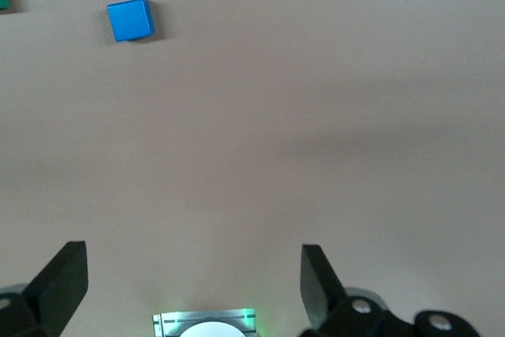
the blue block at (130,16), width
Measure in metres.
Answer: 0.054
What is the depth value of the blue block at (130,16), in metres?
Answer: 0.487
